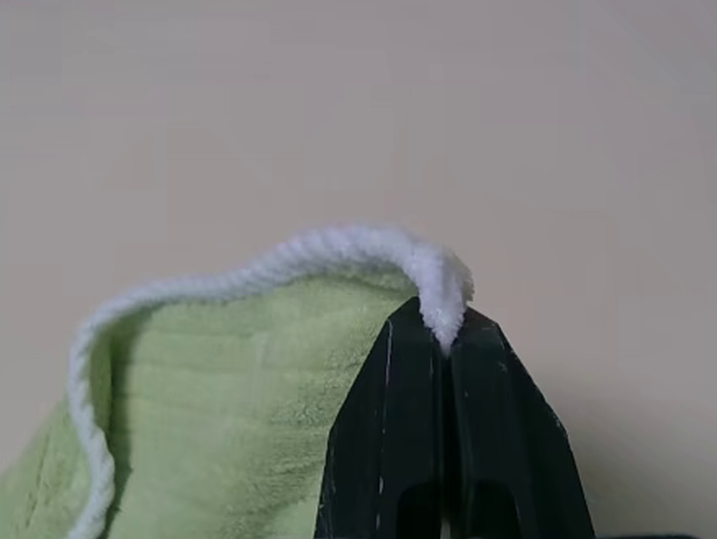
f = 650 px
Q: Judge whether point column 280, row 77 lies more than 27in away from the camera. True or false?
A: false
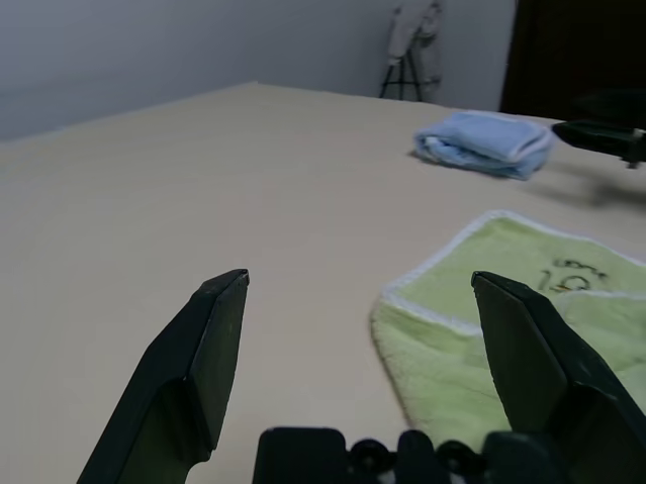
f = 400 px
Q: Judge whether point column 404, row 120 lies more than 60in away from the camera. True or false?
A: false
